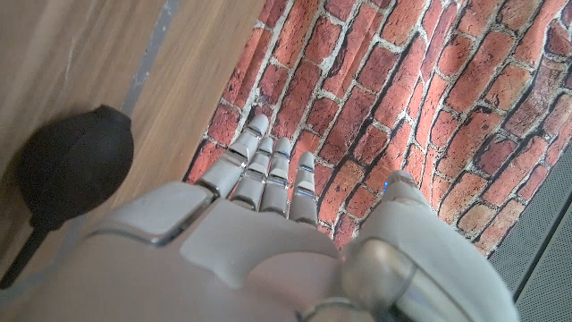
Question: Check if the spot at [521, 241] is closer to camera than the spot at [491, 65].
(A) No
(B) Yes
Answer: A

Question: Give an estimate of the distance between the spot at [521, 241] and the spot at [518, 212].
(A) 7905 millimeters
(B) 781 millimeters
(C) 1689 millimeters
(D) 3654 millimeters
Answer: B

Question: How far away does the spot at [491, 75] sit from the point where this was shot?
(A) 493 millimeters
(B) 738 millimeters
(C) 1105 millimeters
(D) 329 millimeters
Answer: A

